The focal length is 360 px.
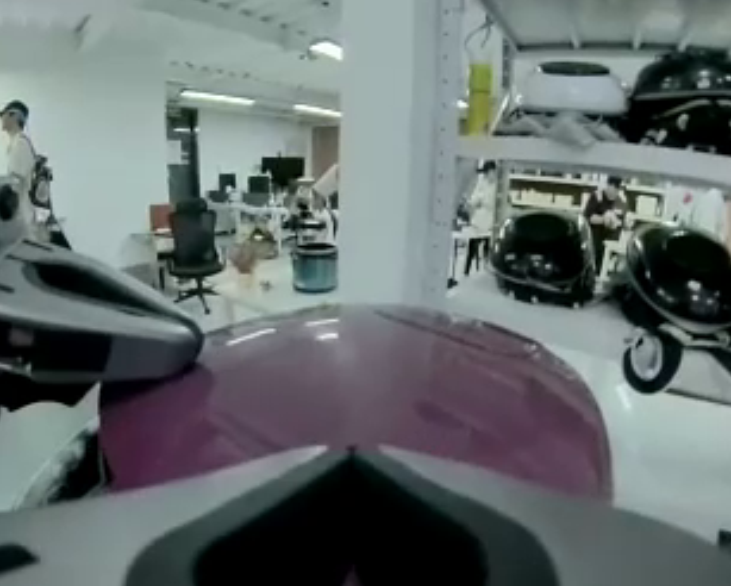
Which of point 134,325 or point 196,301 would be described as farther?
point 196,301

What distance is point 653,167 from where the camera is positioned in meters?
0.59

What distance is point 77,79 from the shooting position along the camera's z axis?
2.68 metres

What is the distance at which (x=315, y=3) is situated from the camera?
2.62 metres

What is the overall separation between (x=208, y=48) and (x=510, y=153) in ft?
14.37

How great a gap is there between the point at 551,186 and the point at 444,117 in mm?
5107

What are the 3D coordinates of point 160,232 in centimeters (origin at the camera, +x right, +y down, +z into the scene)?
(-233.1, -66.6, 370.2)

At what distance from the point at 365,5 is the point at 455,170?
18.59 inches

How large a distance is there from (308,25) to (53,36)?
8.658 ft

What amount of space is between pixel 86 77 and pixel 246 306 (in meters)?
3.41

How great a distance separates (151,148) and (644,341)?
4599 millimetres

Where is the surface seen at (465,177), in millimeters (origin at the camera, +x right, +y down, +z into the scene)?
(272, -309, 919)

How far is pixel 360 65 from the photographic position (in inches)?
30.86

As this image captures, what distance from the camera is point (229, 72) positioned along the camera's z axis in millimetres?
4461

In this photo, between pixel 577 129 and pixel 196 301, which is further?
pixel 196 301

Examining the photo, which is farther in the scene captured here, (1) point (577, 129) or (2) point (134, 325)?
(1) point (577, 129)

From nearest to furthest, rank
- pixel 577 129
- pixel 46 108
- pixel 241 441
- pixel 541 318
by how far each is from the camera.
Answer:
pixel 241 441 → pixel 577 129 → pixel 541 318 → pixel 46 108

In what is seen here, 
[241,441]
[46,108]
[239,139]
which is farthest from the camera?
[239,139]

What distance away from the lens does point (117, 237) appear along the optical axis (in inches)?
139.76

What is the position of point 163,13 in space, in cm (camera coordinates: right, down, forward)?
(-164.4, -224.9, 217.4)

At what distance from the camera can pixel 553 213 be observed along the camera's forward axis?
3.309 feet

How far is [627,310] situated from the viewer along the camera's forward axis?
0.81 meters

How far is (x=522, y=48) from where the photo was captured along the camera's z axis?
3.630ft
